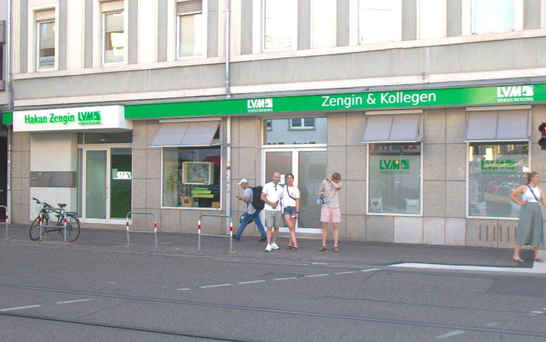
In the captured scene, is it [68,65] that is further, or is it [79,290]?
[68,65]

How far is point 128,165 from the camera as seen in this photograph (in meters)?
21.6

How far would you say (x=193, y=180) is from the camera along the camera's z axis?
62.2 ft

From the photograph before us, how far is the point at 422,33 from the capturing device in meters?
15.4

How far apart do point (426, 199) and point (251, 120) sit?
211 inches

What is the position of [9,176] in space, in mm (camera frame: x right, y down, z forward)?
(-9111, 166, 21278)

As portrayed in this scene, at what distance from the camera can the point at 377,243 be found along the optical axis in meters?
15.8

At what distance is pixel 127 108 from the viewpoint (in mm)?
18960

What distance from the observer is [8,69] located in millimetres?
21602

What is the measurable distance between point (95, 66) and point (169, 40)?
295cm

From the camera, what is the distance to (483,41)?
14765 millimetres

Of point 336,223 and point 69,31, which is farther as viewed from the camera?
point 69,31

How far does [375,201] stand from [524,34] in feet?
17.3

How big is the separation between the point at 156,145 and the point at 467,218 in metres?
9.07

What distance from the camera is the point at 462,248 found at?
14.8m

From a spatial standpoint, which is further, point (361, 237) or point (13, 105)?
point (13, 105)

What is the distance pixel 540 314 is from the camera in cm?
752

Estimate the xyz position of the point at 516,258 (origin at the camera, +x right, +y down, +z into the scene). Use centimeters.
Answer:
(506, 173, 1262)

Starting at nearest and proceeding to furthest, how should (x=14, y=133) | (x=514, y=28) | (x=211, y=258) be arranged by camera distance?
(x=211, y=258)
(x=514, y=28)
(x=14, y=133)

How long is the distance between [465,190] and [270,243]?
4.94m

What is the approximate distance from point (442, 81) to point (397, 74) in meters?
1.18

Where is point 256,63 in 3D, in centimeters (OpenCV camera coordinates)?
(-47, -292, 1742)

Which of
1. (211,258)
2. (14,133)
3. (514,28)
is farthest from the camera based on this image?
(14,133)
